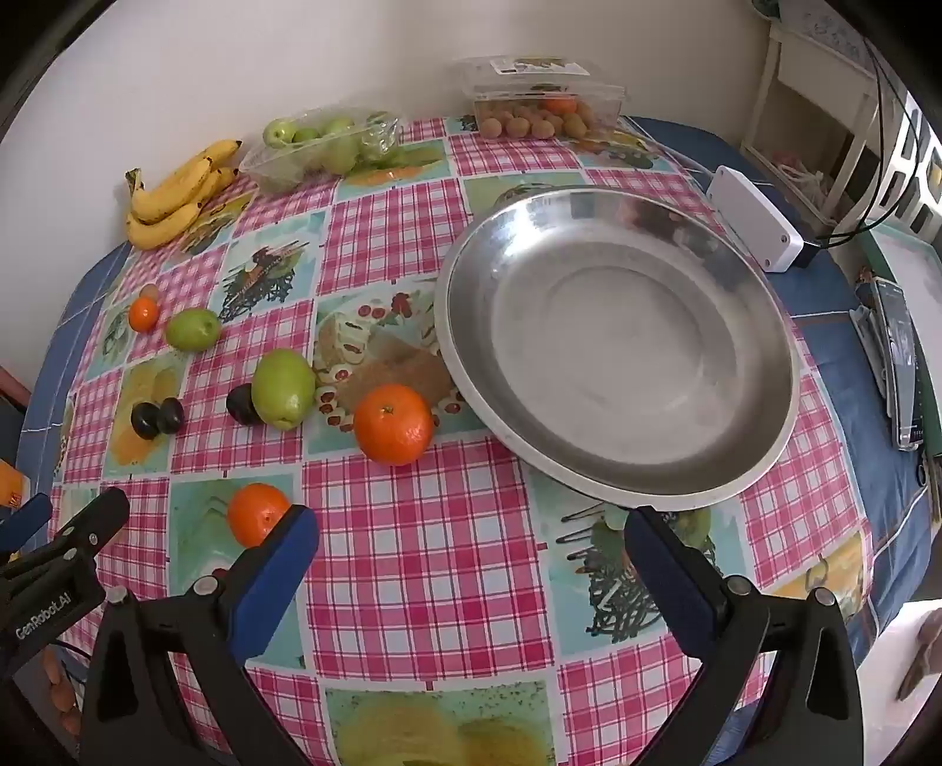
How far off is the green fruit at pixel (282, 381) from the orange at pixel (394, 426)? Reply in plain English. The segment joining the orange at pixel (394, 426) and the green fruit at pixel (282, 381) has a length of 2.8 inches.
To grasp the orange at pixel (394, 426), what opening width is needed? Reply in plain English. Side to side, the width of the orange at pixel (394, 426) is about 1.5 inches.
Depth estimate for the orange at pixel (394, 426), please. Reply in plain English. From the lens, the orange at pixel (394, 426) is about 6.3 inches away.
